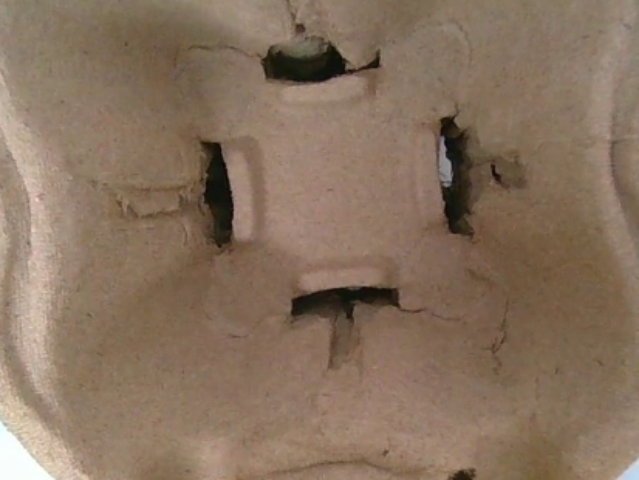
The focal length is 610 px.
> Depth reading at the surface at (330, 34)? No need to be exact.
110 mm.
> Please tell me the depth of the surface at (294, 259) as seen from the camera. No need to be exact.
120 mm.
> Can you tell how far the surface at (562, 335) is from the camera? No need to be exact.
88 mm.
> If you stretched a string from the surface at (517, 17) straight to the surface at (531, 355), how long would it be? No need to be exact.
50 mm.
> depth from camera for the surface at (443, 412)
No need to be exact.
90 mm.
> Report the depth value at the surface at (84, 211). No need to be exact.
94 mm.
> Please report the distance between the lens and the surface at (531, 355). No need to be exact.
92 mm.
